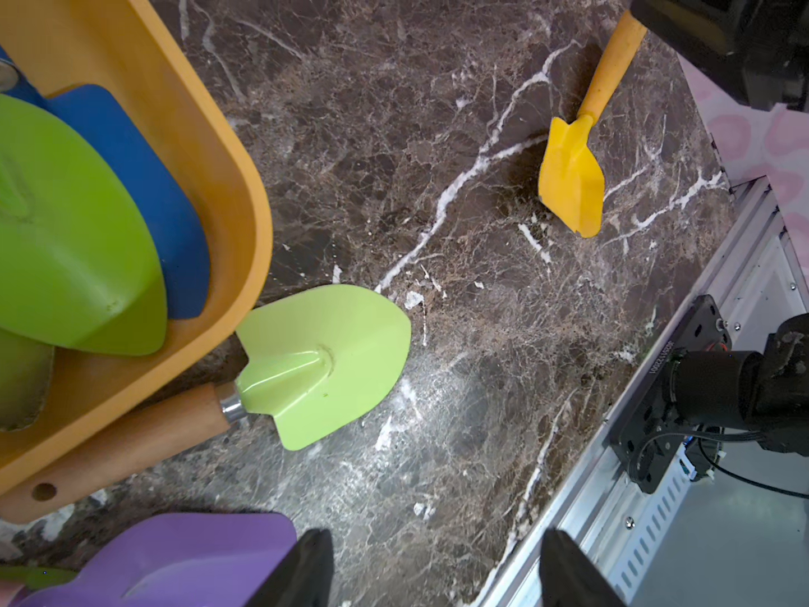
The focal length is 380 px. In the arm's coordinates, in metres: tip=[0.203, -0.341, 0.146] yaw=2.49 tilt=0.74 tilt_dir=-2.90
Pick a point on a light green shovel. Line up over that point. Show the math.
Light green shovel: pixel (326, 342)
Spot straight below the gripper: (315, 449)
Error right in the picture ≈ 0.001 m
Error up in the picture ≈ 0.055 m
Picture right, in the arm's axes = (cos(yaw), sin(yaw)) = (cos(2.49), sin(2.49)) = (-0.795, 0.606)
Picture up, in the arm's axes = (-sin(yaw), cos(yaw)) = (-0.606, -0.795)
Move = error right × picture right + error up × picture up = 0.001 × (-0.795, 0.606) + 0.055 × (-0.606, -0.795) = (-0.034, -0.043) m
Goal = tip + move = (0.203, -0.341) + (-0.034, -0.043) = (0.169, -0.384) m
Length of the move = √((-0.034)² + (-0.043)²) = 0.055 m
Lined up before moving (within 0.02 m)? 0.055 ≥ 0.02, so no
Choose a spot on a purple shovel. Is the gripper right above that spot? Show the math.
Purple shovel: pixel (150, 602)
Spot straight below the gripper: (315, 449)
Error right in the picture ≈ -0.070 m
Error up in the picture ≈ -0.048 m
Picture right, in the arm's axes = (cos(yaw), sin(yaw)) = (cos(2.49), sin(2.49)) = (-0.795, 0.606)
Picture up, in the arm's axes = (-sin(yaw), cos(yaw)) = (-0.606, -0.795)
Move = error right × picture right + error up × picture up = -0.070 × (-0.795, 0.606) + (-0.048) × (-0.606, -0.795) = (0.085, -0.004) m
Goal = tip + move = (0.203, -0.341) + (0.085, -0.004) = (0.288, -0.345) m
Length of the move = √(0.085² + (-0.004)²) = 0.085 m
Lined up (within 0.02 m)? 0.085 ≥ 0.02, so no
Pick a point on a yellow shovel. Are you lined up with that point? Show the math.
Yellow shovel: pixel (573, 178)
Spot straight below the gripper: (315, 449)
Error right in the picture ≈ 0.191 m
Error up in the picture ≈ 0.183 m
Picture right, in the arm's axes = (cos(yaw), sin(yaw)) = (cos(2.49), sin(2.49)) = (-0.795, 0.606)
Picture up, in the arm's axes = (-sin(yaw), cos(yaw)) = (-0.606, -0.795)
Move = error right × picture right + error up × picture up = 0.191 × (-0.795, 0.606) + 0.183 × (-0.606, -0.795) = (-0.263, -0.030) m
Goal = tip + move = (0.203, -0.341) + (-0.263, -0.030) = (-0.060, -0.371) m
Length of the move = √((-0.263)² + (-0.030)²) = 0.265 m
Lined up (within 0.02 m)? 0.265 ≥ 0.02, so no
